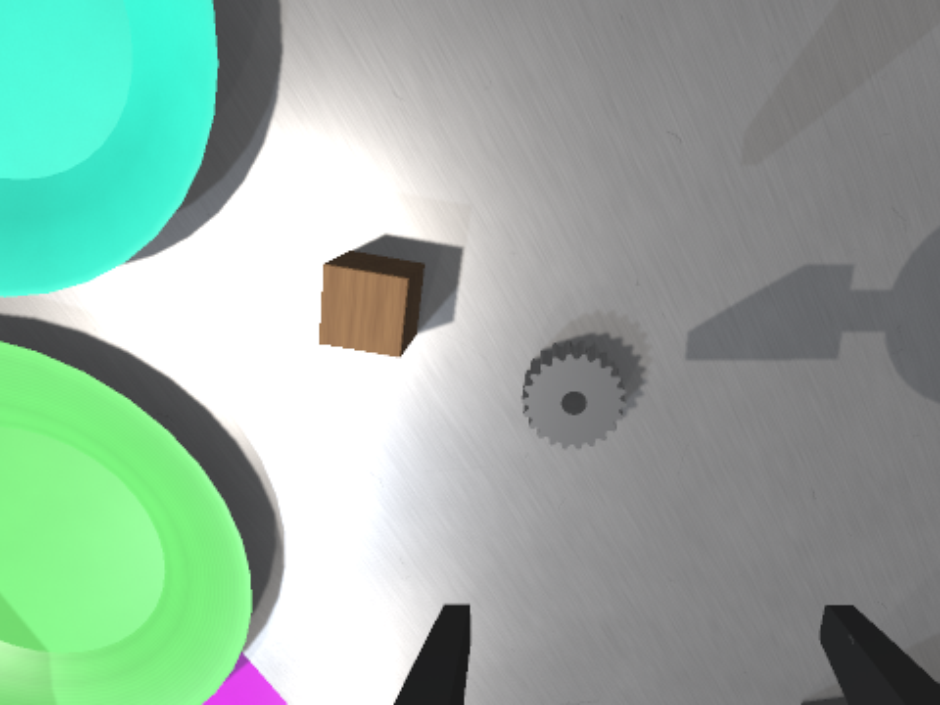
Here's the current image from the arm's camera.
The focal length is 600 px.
Input: Depth to the plate near (53, 136), please. I need it in centimetres. Return JSON.
Output: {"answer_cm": 21.1}
Input: What depth does the camera see the cube near (371, 302) at? I need it in centimetres. Return JSON.
Output: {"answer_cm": 20.4}
Input: How far is the cube near (371, 302) displaced sideways from the gripper fingers? I need it in centimetres. Return JSON. Positive means right.
Output: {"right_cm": -8.1}
Input: displacement to the point at (512, 157), fingertip origin, gripper axes
I need it in centimetres. Return JSON. Count right and up and forward as positive.
Output: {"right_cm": -3.3, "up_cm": 9.1, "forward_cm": 12.5}
Input: To grab the plate near (63, 541), do I steer left or right? Return JSON.
Output: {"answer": "left"}
